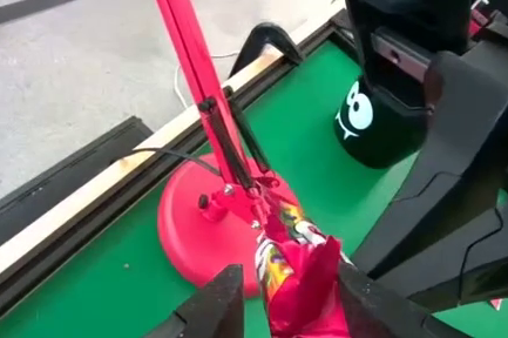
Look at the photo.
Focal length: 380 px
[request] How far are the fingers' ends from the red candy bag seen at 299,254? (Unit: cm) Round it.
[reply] That's about 1 centimetre.
